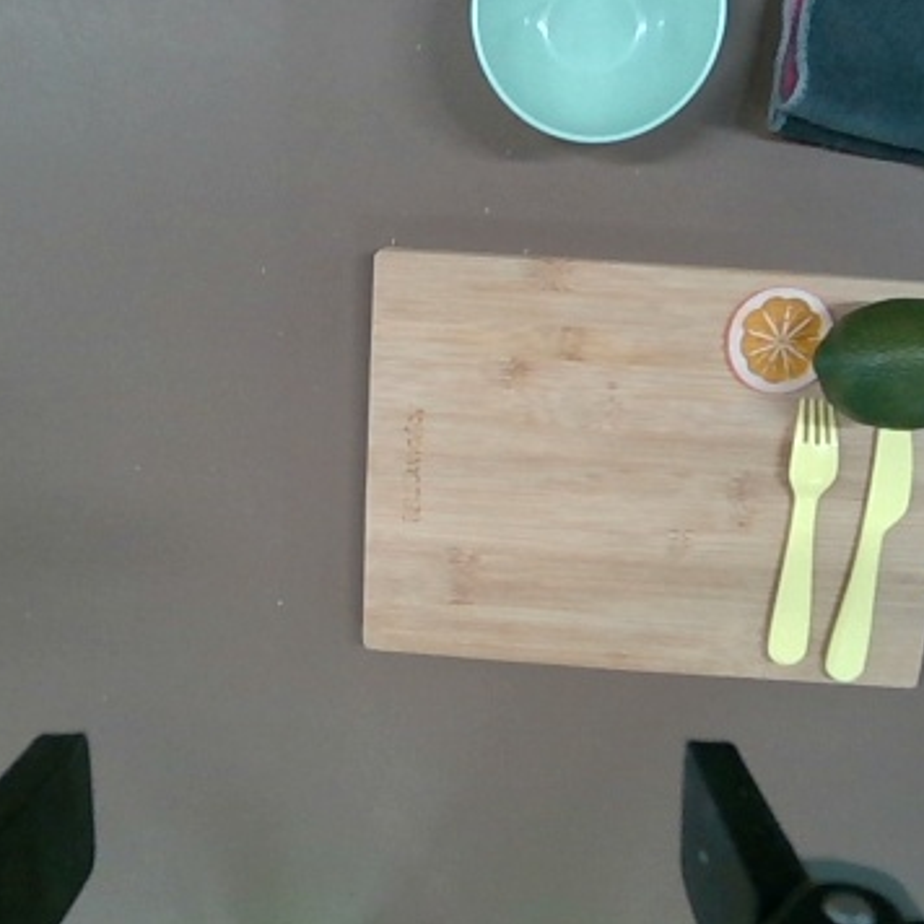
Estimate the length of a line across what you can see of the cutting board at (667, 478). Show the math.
Actual span ≈ 23.8 cm
Edge pixels: (656, 672), (681, 268)
Span in pixels = √((681 − 656)² + (672 − 268)²) = 405 px
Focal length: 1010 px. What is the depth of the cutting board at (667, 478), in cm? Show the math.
Distance from the camera = focal length × actual span / span in pixels = 1010 × 23.8 / 405 = 59.4 cm
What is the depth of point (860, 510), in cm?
56.1
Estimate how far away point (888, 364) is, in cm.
48.6
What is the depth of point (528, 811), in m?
0.64
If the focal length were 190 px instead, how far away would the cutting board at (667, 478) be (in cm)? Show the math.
Distance from the camera = focal length × actual span / span in pixels = 190 × 23.8 / 405 = 11.2 cm
